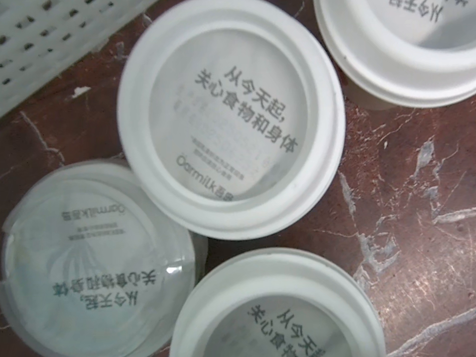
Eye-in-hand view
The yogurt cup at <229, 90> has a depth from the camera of 10.8 centimeters.
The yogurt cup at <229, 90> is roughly 6.5 centimeters across.
